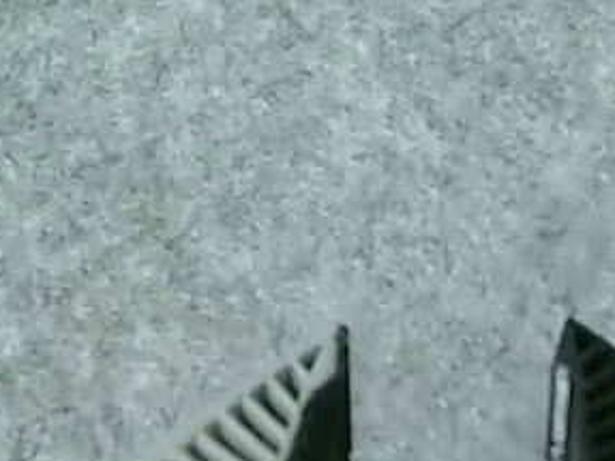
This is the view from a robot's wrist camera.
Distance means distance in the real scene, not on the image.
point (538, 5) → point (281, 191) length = 3 in
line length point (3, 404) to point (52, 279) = 1 in
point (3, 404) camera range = 8 in
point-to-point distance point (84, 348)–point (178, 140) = 2 in
